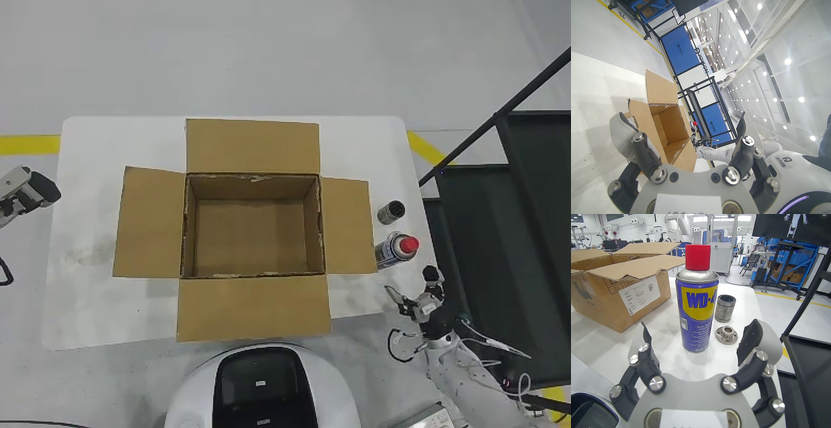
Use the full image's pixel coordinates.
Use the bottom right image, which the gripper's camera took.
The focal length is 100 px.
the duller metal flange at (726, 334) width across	5cm.
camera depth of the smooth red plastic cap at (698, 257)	11cm.
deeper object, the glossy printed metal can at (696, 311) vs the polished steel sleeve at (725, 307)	The polished steel sleeve.
